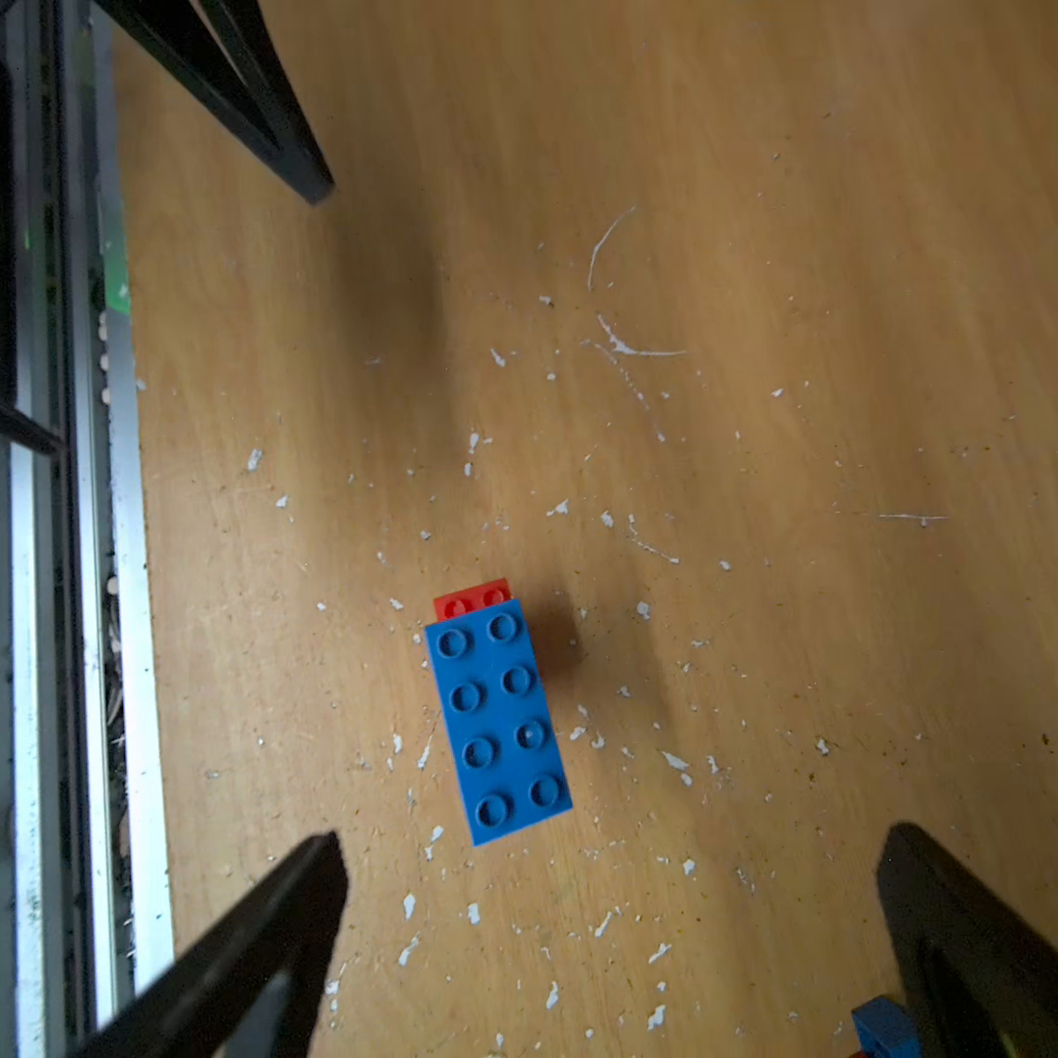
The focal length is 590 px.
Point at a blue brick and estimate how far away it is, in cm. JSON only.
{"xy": [508, 762], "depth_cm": 18.1}
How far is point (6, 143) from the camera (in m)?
0.318
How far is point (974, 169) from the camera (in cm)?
42.7
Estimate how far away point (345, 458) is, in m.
0.310
